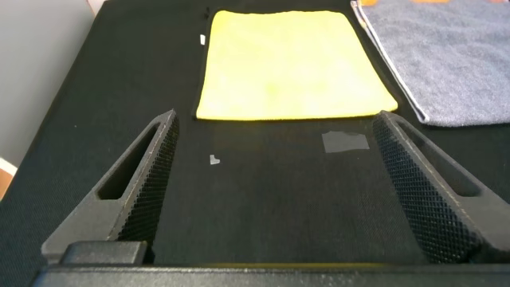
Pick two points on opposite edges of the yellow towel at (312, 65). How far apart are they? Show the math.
Physical size ≈ 28.1 cm
Edge pixels: (206, 65), (371, 65)
Apparent size = 371 − 206 = 165 px
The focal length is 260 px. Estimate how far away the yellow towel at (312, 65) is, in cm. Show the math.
Depth = focal length × physical size / apparent size = 260 × 28.1 / 165 = 44.3 cm
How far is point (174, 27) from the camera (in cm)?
52.1
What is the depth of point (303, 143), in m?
0.342
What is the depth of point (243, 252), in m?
0.261
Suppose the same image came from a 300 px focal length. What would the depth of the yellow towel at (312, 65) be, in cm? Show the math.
Depth = focal length × physical size / apparent size = 300 × 28.1 / 165 = 51.1 cm
